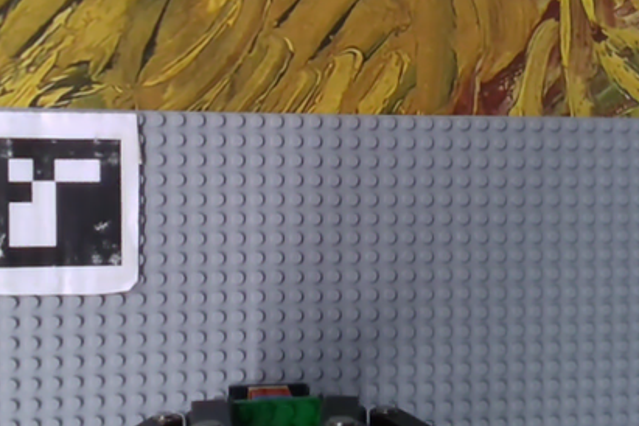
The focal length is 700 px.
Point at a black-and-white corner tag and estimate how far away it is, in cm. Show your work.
Pixel: (50, 160)
Opposite edges: (48, 111), (48, 294)
Size in the image = 294 − 111 = 183 px
Physical size ≈ 7.1 cm
Distance from the camera = focal length × physical size ÷ size in the image = 700 × 7.1 ÷ 183 = 27.2 cm
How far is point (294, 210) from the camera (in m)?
0.288
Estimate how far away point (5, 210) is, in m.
0.270
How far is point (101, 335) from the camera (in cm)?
27.8
